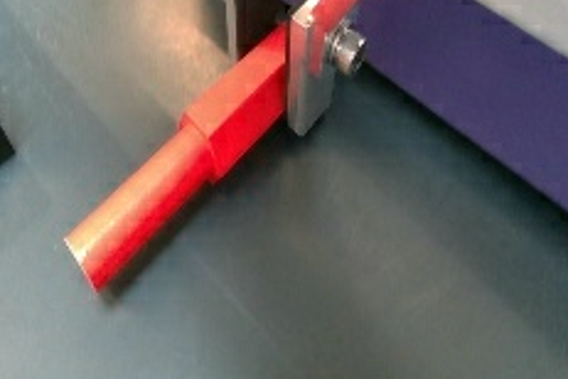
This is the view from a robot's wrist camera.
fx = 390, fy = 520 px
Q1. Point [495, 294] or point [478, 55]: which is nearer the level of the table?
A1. Point [495, 294] is lower.

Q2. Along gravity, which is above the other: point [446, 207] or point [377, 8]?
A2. It's point [377, 8].

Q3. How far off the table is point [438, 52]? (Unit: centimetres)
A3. Its height is 2.4 centimetres.

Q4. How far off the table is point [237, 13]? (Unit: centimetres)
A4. Its height is 2.2 centimetres.

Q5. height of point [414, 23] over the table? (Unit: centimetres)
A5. It's 2.7 centimetres up.

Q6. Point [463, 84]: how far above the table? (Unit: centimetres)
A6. It's 2.0 centimetres up.

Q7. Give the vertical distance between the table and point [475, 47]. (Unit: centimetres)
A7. It's 3.2 centimetres up.

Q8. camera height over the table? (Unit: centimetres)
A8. The camera is at 11.4 centimetres.

